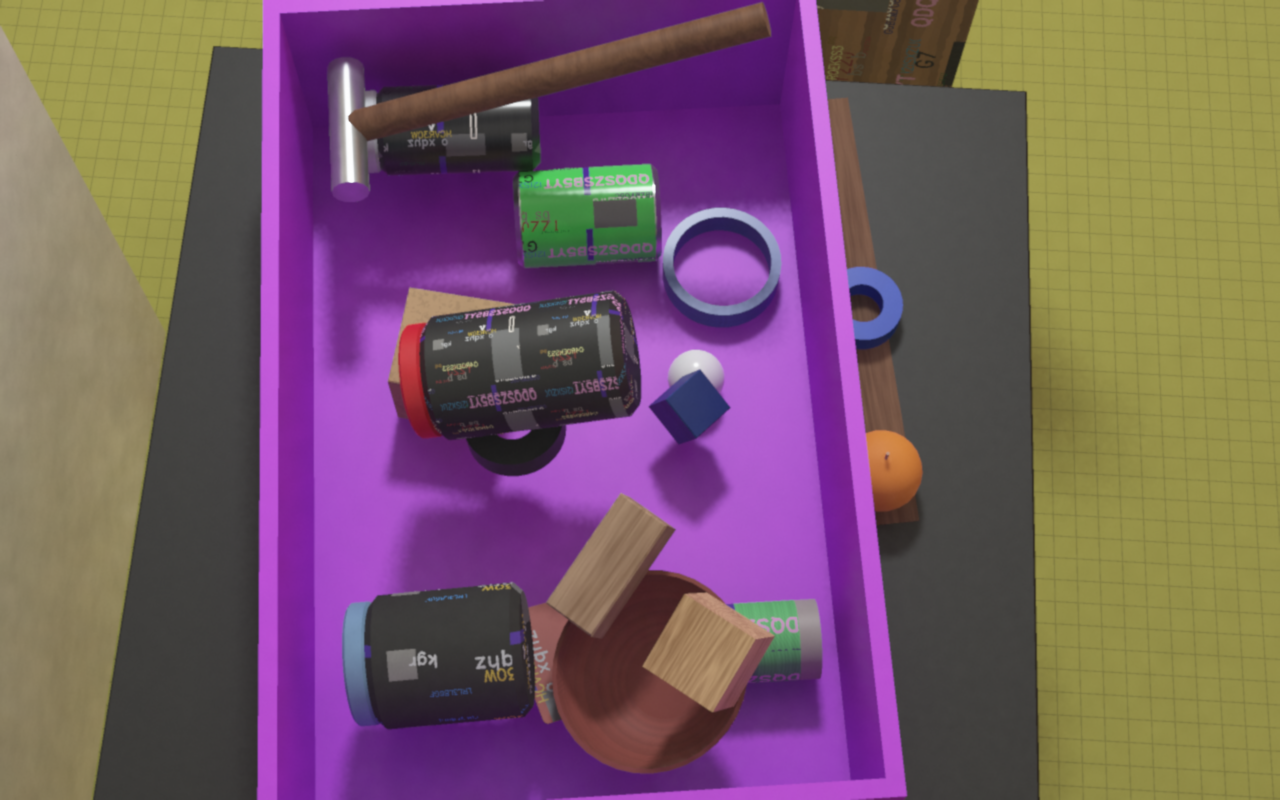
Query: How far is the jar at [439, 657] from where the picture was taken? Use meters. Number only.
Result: 1.26
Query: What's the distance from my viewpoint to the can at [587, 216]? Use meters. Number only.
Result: 1.46
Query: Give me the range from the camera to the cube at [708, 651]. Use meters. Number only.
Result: 1.23
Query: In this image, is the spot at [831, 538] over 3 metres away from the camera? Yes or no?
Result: no
